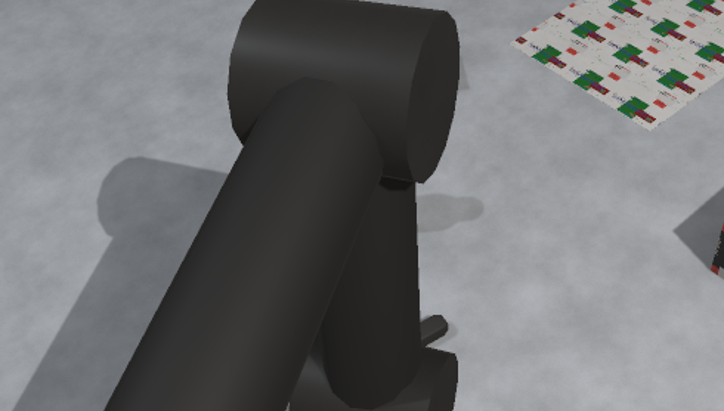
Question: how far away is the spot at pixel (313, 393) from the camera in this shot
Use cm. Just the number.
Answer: 51.9

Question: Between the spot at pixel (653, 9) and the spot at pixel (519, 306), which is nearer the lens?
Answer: spot at pixel (519, 306)

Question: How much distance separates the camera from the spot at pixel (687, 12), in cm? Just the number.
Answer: 101.9

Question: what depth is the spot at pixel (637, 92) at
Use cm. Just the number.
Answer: 94.2

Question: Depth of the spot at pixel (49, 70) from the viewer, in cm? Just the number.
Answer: 111.0

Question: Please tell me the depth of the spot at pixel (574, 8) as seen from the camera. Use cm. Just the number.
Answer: 105.3

